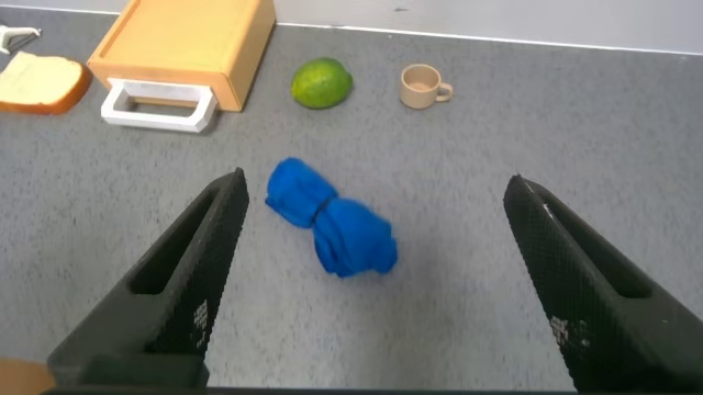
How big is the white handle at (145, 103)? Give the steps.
Physical size ≈ 15.1 cm
Edges: (105, 100), (213, 110)
Apparent size = √((213 - 105)² + (110 - 100)²) = 108 px
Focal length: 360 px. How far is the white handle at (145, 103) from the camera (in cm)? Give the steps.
Depth = focal length · physical size / apparent size = 360 · 15.1 / 108 = 50.3 cm
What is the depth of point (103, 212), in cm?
45.0
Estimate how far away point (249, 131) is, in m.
0.505
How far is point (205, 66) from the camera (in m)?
0.456
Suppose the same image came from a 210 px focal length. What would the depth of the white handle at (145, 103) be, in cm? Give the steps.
Depth = focal length · physical size / apparent size = 210 · 15.1 / 108 = 29.4 cm
